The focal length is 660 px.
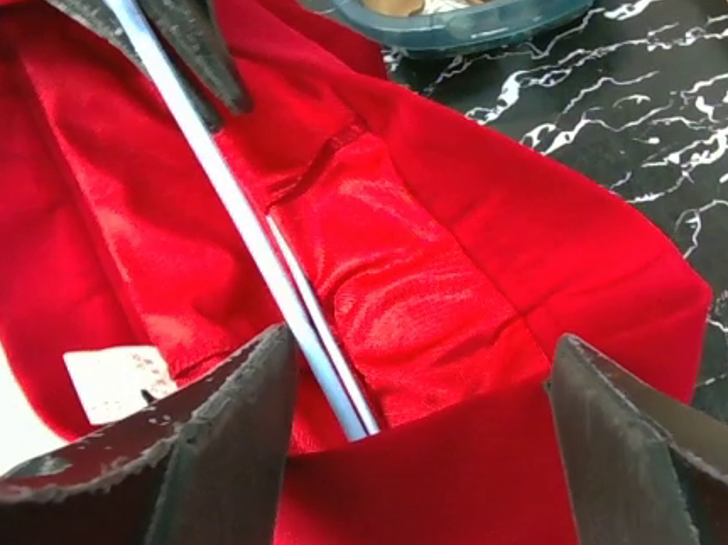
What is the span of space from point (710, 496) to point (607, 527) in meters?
0.038

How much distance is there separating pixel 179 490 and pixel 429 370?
135 mm

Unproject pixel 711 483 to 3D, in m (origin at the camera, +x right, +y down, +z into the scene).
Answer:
(0.034, 0.021, 0.063)

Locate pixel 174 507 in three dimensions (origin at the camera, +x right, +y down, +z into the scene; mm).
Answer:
(-22, 27, 79)

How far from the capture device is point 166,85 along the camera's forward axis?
0.166 m

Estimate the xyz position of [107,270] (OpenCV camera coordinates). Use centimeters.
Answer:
(-8.8, -0.1, 23.6)

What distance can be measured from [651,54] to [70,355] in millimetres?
481

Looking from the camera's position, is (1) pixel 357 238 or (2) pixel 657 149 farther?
(2) pixel 657 149

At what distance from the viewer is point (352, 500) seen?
0.515ft

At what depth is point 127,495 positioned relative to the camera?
68 millimetres

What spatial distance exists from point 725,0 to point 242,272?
482 mm

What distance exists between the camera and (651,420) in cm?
8.7

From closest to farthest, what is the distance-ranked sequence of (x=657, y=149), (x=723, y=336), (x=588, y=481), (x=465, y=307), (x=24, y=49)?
(x=588, y=481) → (x=465, y=307) → (x=24, y=49) → (x=723, y=336) → (x=657, y=149)

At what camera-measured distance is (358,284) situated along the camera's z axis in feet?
0.733

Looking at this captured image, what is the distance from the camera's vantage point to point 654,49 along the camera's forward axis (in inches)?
20.11

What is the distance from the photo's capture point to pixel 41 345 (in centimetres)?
21.7

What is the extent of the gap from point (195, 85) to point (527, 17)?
0.359 m

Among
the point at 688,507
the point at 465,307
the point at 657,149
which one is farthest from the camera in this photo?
the point at 657,149

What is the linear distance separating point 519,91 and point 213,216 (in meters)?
0.366

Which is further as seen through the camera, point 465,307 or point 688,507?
point 465,307

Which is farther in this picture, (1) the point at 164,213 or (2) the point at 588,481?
(1) the point at 164,213

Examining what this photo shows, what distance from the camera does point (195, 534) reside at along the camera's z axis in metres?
0.085

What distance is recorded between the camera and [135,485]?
0.070m
